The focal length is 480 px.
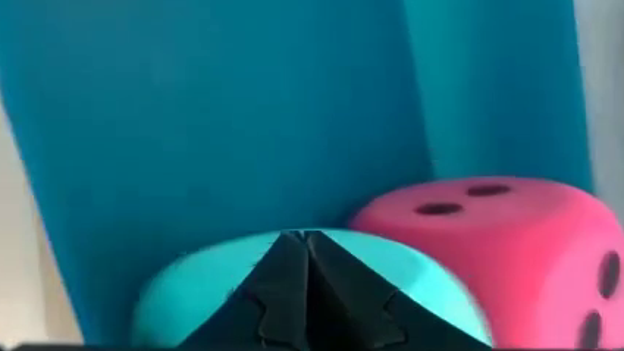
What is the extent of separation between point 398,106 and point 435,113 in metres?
0.019

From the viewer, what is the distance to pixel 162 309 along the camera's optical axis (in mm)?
132

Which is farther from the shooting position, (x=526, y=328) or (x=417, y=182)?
(x=417, y=182)

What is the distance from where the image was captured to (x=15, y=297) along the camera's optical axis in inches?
5.25

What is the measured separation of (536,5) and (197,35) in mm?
126

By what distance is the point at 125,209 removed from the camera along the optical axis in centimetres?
15.1

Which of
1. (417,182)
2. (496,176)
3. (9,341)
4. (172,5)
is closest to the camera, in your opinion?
(9,341)

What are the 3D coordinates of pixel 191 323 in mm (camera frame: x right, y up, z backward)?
(-31, -38, -120)

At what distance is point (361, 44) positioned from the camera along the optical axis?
0.680 ft

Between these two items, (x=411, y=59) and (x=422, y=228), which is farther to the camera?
(x=411, y=59)

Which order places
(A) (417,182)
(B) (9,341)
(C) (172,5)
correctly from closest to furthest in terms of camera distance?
(B) (9,341)
(C) (172,5)
(A) (417,182)

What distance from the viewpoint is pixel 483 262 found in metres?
0.149

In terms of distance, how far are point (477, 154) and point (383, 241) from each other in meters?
0.096

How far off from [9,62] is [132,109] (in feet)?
0.125

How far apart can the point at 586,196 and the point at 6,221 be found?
19.1 centimetres

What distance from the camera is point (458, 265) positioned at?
15.2cm

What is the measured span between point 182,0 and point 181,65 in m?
0.022

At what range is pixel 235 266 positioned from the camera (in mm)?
136

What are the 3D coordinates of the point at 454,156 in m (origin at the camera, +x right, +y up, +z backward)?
(0.065, 0.009, -0.228)

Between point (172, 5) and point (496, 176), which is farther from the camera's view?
point (496, 176)

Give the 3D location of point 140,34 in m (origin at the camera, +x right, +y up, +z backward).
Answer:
(-0.057, 0.047, -0.151)

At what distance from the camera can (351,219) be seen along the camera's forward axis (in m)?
0.208

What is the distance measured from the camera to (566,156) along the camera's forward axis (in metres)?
0.194
